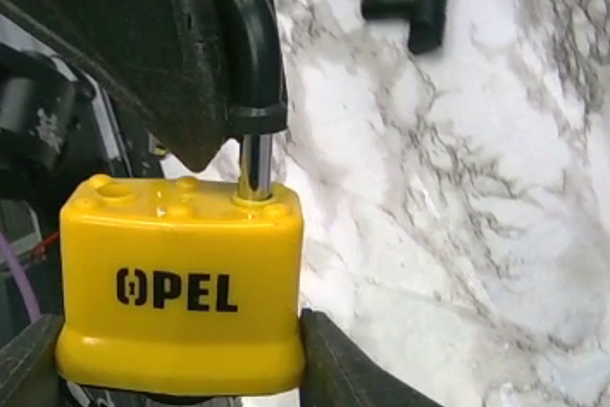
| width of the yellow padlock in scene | 4 cm |
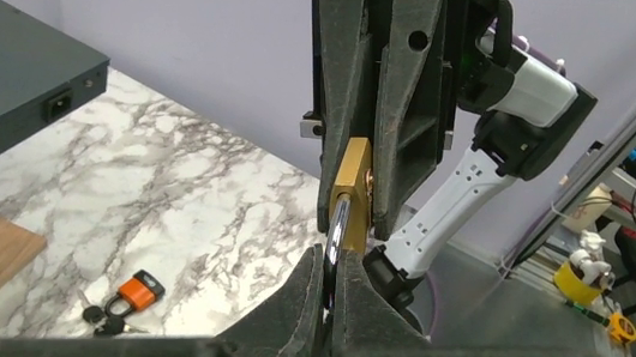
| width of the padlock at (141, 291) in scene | 4 cm |
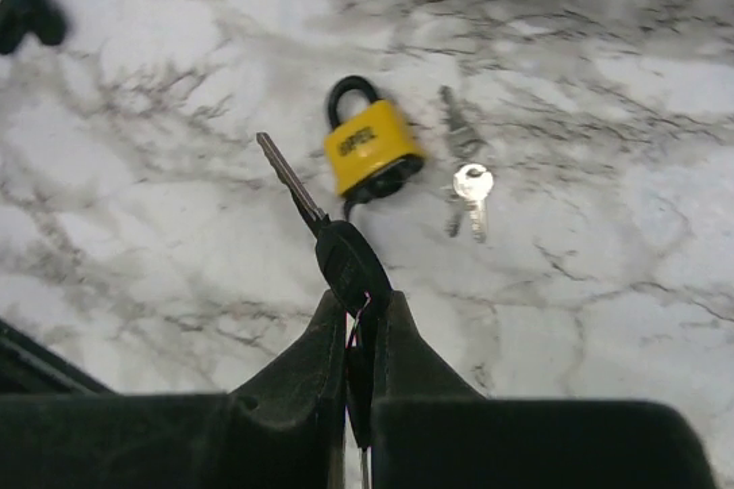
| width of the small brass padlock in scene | 4 cm |
